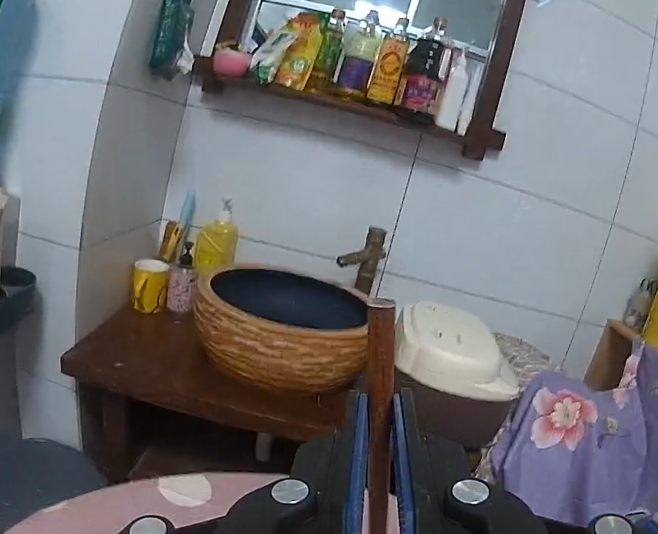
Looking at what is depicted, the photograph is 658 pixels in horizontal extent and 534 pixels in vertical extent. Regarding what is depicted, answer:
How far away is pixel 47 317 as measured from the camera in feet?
2.577

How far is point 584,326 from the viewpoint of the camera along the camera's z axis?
1.181 metres

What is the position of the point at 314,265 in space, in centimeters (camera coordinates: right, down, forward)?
(-3.7, -0.4, 116.4)

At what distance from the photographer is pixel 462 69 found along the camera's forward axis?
96.9 cm

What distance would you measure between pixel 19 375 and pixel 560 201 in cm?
138.8

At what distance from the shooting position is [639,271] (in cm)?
113.5

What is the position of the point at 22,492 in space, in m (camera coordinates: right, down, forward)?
(-0.604, 0.416, 0.659)

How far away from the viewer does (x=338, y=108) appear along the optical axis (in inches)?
40.57

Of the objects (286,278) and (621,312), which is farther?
(621,312)

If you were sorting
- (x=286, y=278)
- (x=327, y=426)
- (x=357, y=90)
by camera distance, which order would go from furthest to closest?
1. (x=286, y=278)
2. (x=357, y=90)
3. (x=327, y=426)

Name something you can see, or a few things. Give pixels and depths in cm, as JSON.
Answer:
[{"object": "dark brown chopstick", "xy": [380, 458], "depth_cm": 11.2}]

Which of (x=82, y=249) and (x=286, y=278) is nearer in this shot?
(x=82, y=249)

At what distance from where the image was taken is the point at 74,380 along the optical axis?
816 mm

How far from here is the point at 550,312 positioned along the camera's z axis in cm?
117.6

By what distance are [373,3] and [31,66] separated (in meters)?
0.804

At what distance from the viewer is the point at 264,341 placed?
745 millimetres

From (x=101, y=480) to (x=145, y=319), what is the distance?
0.370m

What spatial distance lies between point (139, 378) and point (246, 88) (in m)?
0.677
